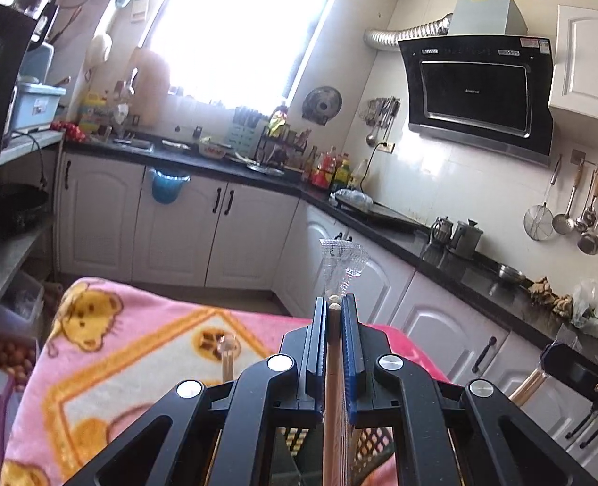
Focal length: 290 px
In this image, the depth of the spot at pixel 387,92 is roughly 1.843 metres.
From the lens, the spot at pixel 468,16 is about 0.953 metres away.
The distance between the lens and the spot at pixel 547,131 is 0.814 metres.
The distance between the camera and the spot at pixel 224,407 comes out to 0.068 metres.
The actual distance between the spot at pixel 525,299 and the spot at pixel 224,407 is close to 1.110 metres.
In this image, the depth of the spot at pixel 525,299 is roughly 0.795 metres.
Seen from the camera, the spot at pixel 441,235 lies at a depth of 1.229 metres.
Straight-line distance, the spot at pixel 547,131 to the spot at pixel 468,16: 0.740 metres.
